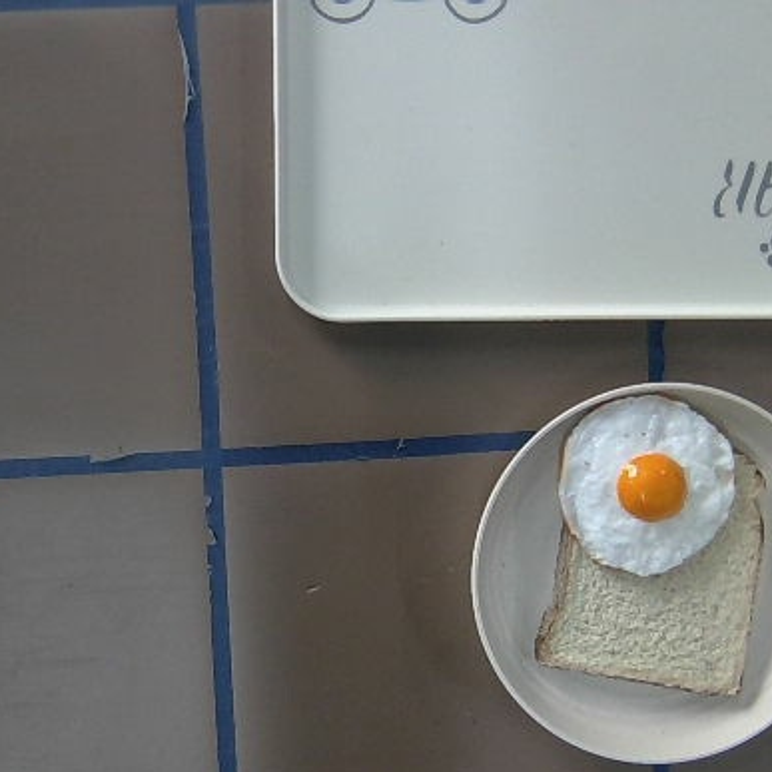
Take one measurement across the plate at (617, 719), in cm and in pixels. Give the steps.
True span ≈ 19.9 cm
Edge pixels: (598, 754), (716, 390)
Span in pixels = √((716 − 598)² + (754 − 390)²) = 383 px
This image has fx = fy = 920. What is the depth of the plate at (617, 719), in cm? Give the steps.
Depth = focal length × true span / span in pixels = 920 × 19.9 / 383 = 47.8 cm
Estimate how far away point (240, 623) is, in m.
0.50
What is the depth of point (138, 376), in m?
0.49
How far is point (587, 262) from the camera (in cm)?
48.9
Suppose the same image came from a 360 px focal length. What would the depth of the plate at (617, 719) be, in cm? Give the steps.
Depth = focal length × true span / span in pixels = 360 × 19.9 / 383 = 18.7 cm
